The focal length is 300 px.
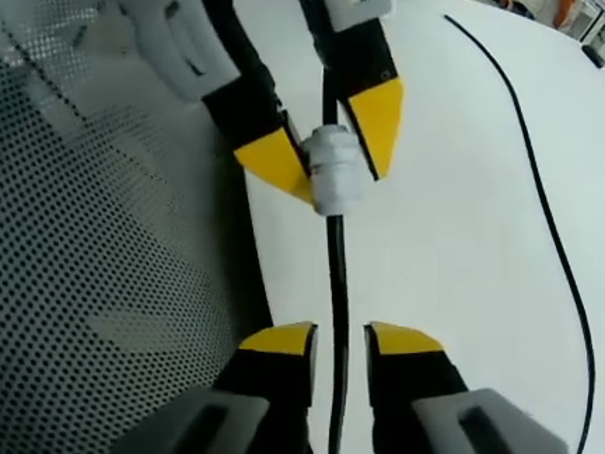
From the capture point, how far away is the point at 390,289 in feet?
0.69

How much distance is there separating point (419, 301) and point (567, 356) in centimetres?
19.6

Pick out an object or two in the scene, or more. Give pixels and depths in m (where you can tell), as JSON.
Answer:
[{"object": "gland", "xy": [331, 171], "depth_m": 0.105}, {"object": "cable", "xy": [336, 276]}]

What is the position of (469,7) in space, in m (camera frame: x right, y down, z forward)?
(0.336, -0.458, 0.418)

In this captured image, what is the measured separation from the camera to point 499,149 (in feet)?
0.90

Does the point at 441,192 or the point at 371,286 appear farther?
the point at 441,192

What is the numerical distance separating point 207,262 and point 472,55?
451 mm

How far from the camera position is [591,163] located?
29.1 cm

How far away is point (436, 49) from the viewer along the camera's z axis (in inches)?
12.97

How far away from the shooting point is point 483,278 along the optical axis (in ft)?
0.72

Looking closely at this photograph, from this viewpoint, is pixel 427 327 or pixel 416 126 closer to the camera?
pixel 427 327

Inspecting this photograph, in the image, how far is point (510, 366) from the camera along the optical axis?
190 mm

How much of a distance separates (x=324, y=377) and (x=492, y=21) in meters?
0.69

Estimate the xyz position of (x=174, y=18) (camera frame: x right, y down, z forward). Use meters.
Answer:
(-0.042, -0.060, 0.067)

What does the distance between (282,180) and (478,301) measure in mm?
199

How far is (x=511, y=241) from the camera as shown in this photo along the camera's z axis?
23.2 centimetres

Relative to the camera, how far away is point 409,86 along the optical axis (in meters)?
0.29

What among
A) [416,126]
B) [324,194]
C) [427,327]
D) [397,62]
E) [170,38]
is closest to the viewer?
[170,38]
